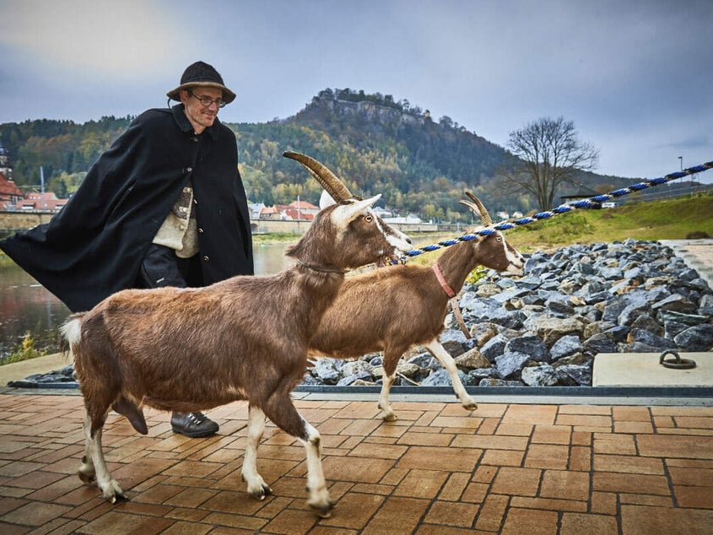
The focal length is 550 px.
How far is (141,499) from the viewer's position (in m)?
3.01

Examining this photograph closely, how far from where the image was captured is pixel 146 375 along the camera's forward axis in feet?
9.33

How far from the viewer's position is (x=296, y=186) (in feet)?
37.7

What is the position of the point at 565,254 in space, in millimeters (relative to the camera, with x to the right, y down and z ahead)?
(5402, -338, 14122)

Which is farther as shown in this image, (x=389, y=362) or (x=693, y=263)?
(x=693, y=263)

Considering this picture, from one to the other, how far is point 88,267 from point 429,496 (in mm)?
2770

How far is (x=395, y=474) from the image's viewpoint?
3053 millimetres

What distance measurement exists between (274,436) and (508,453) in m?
1.71

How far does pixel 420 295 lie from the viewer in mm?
4238

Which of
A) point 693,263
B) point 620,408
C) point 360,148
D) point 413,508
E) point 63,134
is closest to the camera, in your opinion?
point 413,508

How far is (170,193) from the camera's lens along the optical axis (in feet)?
12.6

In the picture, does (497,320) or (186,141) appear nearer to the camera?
(186,141)

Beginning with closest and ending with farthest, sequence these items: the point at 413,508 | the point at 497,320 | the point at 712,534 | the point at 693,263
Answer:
the point at 712,534 < the point at 413,508 < the point at 497,320 < the point at 693,263

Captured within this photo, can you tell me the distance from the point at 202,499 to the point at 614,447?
2310mm

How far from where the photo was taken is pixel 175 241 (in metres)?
3.93

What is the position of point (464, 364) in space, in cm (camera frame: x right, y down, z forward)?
(108, 97, 549)

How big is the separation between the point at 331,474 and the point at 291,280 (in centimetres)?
115

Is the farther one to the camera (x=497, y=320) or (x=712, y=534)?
(x=497, y=320)

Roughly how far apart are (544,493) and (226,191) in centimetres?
290

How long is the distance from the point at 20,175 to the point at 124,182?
98.2 feet

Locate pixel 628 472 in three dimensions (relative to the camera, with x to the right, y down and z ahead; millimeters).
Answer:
(1393, 1053, 2802)

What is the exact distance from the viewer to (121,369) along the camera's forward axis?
2.88 m

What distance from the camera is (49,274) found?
386cm
